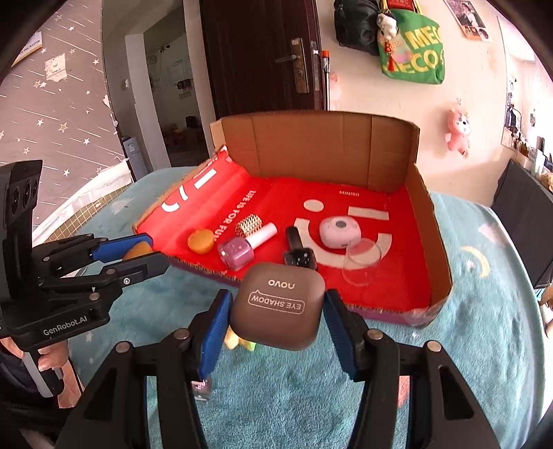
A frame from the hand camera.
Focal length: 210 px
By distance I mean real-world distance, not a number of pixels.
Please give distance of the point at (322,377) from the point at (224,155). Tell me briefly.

Best guess: 16.0 inches.

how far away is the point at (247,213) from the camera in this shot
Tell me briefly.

About 12.8 inches from the camera.

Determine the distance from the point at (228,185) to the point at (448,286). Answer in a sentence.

It's about 14.4 inches.

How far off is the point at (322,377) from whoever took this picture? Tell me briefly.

Somewhere near 5.8 inches.

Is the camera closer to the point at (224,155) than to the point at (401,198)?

no

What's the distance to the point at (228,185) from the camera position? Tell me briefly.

Close to 14.8 inches.

